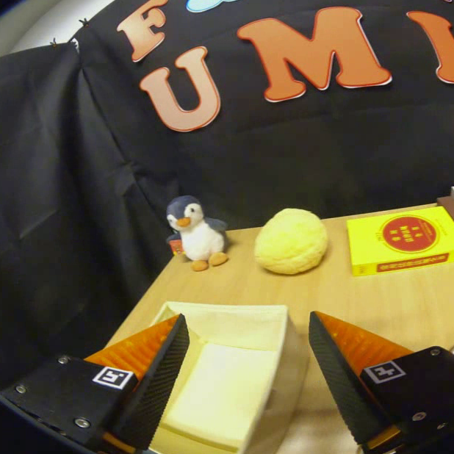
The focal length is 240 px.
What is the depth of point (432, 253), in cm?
36.0
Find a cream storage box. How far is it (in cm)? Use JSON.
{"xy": [239, 383], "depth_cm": 30.5}
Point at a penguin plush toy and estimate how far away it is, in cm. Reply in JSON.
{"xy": [199, 231], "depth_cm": 61.9}
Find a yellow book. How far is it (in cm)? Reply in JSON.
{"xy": [408, 240], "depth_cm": 41.6}
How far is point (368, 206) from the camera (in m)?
0.682
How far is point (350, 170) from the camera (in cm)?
64.4
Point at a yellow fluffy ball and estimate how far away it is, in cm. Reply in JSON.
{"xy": [291, 244], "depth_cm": 46.6}
